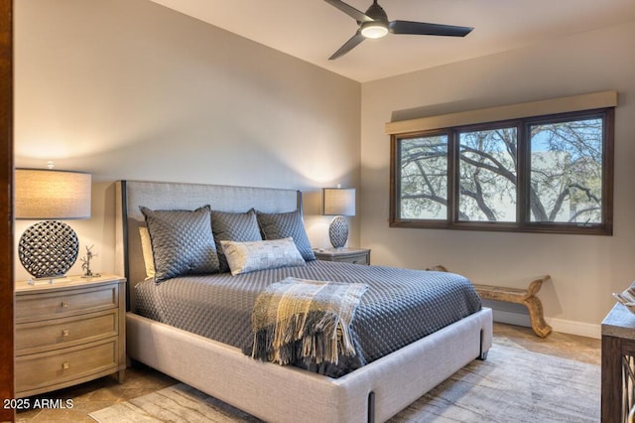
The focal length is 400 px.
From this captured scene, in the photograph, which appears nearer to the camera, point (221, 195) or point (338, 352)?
point (338, 352)

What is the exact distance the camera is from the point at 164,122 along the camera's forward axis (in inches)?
132

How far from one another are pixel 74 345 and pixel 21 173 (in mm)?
1051

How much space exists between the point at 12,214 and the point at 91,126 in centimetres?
262

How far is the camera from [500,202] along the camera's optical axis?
4355mm

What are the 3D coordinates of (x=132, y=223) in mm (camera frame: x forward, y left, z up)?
(3027, 1383, -93)

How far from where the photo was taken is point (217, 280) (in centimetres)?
270

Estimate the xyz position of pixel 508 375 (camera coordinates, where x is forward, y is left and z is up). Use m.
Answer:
(2.84, -1.34, -1.15)

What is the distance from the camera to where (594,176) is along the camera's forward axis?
3795mm

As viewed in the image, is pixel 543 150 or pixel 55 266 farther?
pixel 543 150

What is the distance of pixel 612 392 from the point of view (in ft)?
3.73

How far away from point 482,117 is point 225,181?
109 inches

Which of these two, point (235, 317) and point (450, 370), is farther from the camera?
point (450, 370)

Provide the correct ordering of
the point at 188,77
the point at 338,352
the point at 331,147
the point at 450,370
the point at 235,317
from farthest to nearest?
the point at 331,147 > the point at 188,77 > the point at 450,370 > the point at 235,317 > the point at 338,352

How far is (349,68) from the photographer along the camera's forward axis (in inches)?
190

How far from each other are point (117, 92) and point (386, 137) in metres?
3.24

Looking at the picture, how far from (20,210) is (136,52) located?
60.0 inches

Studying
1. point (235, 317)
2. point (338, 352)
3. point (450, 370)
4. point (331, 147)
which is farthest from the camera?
point (331, 147)

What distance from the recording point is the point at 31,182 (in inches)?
92.4

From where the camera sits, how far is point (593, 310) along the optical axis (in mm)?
3756

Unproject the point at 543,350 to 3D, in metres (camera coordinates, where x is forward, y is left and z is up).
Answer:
(3.41, -1.90, -1.16)

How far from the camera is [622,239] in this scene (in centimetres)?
360

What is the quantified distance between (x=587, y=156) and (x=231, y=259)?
11.2 ft
